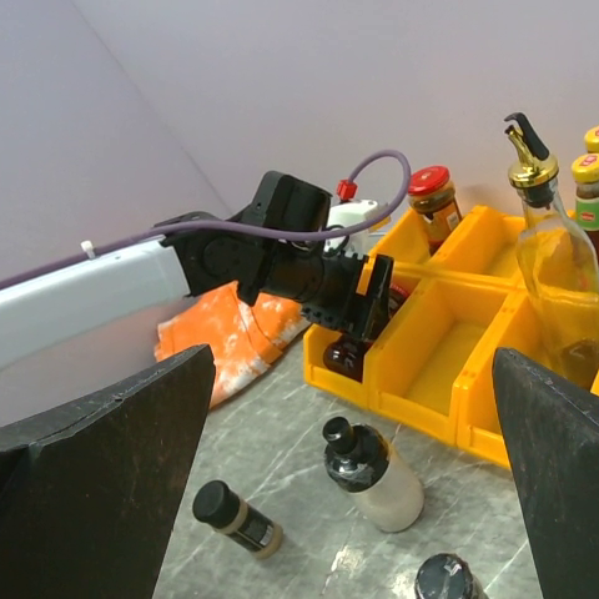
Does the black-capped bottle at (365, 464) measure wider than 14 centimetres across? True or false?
false
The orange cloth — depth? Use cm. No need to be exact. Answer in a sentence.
Seen from the camera, the orange cloth lies at a depth of 76 centimetres.
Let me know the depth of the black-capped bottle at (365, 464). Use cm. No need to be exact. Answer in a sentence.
The image puts the black-capped bottle at (365, 464) at a depth of 42 centimetres.
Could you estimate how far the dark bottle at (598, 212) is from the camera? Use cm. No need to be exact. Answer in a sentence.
The dark bottle at (598, 212) has a depth from the camera of 46 centimetres.
